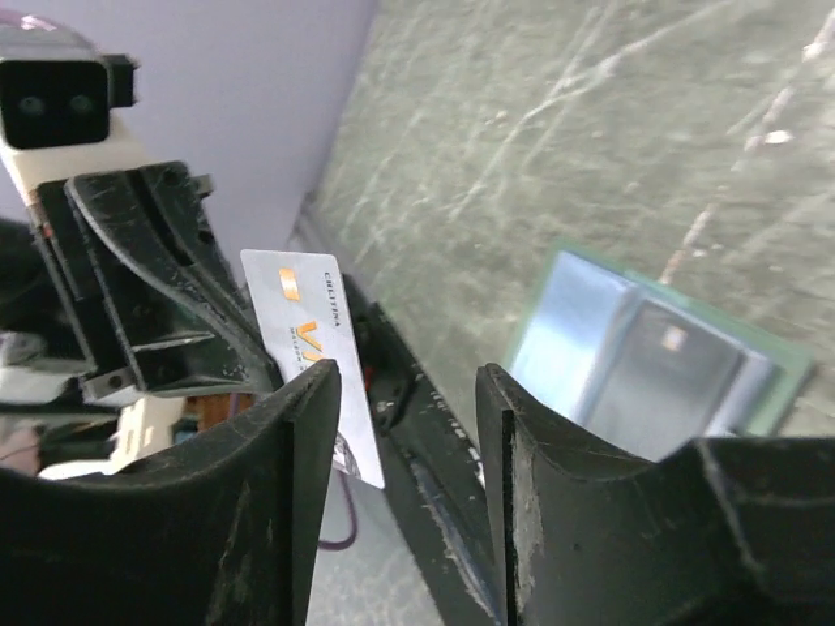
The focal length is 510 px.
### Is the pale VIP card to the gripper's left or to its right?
Left.

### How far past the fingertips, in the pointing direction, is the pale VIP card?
30 mm.

